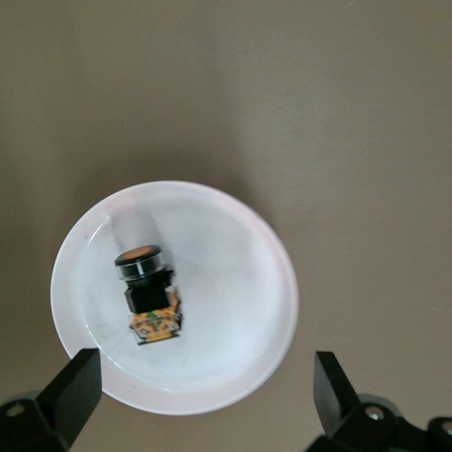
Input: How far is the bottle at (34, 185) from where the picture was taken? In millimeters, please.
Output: No bottle visible.
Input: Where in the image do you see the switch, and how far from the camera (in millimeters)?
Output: (146, 292), 255 mm
